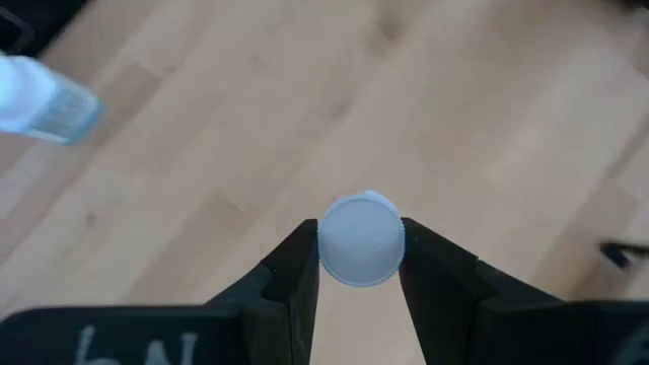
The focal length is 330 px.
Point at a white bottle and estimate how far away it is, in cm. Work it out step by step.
Position in the image: (51, 111)
Edges: (39, 137), (53, 71)
Span in pixels = √((53 - 39)² + (137 - 71)²) = 67 px
Actual span ≈ 5.1 cm
Distance = focal length · actual span / span in pixels = 330 · 5.1 / 67 = 25.1 cm
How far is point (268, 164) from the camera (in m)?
0.291
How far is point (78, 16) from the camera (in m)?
0.284
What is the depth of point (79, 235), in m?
0.274
